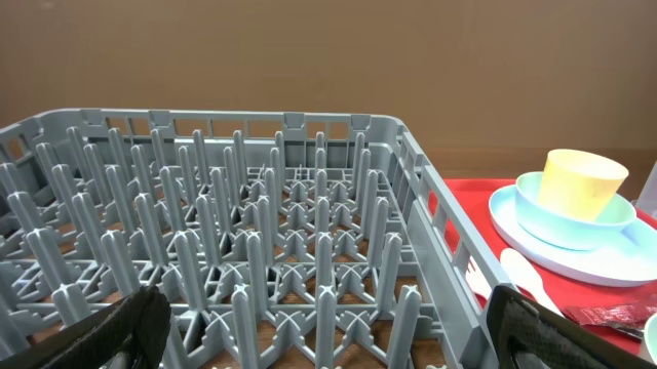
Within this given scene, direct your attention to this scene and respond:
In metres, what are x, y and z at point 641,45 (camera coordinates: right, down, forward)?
(0.535, -0.241, 0.567)

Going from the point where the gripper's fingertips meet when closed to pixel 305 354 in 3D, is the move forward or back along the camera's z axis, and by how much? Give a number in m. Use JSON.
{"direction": "forward", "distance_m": 0.155}

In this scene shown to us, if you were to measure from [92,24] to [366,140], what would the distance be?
0.457 metres

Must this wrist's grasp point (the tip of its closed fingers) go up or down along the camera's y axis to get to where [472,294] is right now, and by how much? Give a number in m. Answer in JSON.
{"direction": "down", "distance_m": 0.046}

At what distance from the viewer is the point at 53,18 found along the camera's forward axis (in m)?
0.500

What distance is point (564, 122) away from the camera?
0.630 metres

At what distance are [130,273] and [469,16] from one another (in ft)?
1.889

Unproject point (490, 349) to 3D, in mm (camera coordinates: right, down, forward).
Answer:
(102, 104, 210)

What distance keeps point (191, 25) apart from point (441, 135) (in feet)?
1.537

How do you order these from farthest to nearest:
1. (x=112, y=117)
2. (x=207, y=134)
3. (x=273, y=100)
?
(x=273, y=100) → (x=207, y=134) → (x=112, y=117)

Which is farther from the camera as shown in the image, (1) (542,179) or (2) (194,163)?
(2) (194,163)

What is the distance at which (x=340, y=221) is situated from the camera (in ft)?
1.312

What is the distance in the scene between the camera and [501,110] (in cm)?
61.1

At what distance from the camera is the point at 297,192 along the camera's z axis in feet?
1.434

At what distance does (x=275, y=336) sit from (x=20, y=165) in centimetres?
37.8

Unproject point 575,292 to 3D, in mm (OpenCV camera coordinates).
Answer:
(244, 106, 326)

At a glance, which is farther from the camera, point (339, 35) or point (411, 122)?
point (411, 122)

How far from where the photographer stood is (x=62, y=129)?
44.5cm

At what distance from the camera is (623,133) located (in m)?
0.648

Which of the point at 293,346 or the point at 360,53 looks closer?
the point at 293,346

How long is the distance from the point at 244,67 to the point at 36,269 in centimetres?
38.9

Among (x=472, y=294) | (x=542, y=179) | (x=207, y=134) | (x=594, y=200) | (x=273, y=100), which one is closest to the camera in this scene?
(x=472, y=294)

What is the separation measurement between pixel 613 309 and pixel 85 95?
2.525ft

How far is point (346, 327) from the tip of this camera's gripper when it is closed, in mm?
197

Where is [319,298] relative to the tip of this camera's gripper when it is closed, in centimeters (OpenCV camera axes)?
(-0.5, 3.5, 10.7)

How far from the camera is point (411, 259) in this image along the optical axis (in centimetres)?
34.9

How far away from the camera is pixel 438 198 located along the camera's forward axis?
0.984ft
